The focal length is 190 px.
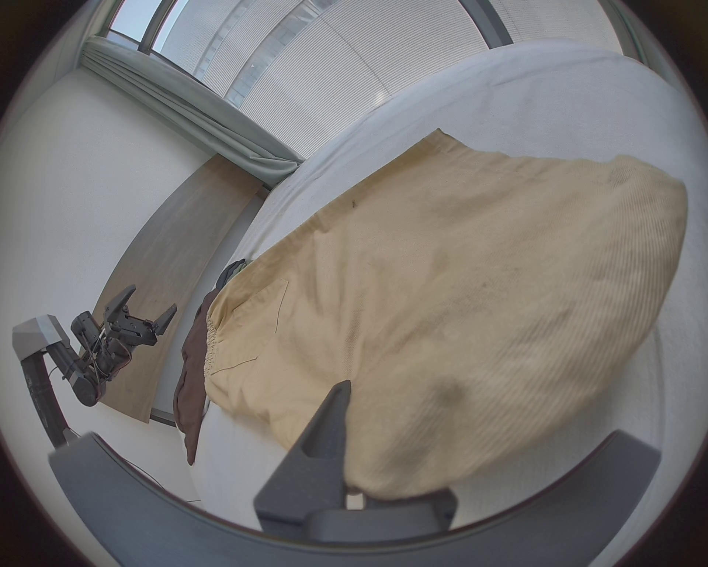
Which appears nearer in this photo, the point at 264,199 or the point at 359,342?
the point at 359,342

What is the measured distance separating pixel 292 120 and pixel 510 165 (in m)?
1.254

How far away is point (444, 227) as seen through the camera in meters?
0.122

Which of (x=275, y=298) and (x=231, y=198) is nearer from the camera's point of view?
(x=275, y=298)

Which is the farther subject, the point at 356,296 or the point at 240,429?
the point at 240,429

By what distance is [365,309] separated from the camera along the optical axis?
0.128m

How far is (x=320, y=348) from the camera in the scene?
0.135 metres

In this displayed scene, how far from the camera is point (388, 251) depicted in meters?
0.143

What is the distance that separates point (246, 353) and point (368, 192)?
0.224 meters

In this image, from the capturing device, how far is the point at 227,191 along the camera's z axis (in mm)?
966

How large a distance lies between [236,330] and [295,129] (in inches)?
48.21

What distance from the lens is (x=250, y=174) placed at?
3.608ft

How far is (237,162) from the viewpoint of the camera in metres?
0.931

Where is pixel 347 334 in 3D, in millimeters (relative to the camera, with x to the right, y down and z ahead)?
(-4, 34, 126)

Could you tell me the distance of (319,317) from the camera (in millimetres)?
152

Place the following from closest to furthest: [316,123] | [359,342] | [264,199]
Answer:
[359,342]
[316,123]
[264,199]

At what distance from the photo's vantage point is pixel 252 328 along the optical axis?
0.680ft

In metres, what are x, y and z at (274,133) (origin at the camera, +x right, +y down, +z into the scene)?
(-0.481, -0.925, 0.937)

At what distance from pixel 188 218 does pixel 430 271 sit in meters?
1.166

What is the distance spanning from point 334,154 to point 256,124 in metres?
0.730

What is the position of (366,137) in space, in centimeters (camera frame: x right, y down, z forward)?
(3.7, -38.6, 42.7)

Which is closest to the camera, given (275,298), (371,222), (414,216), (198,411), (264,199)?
(414,216)

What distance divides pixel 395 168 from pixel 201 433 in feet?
1.857
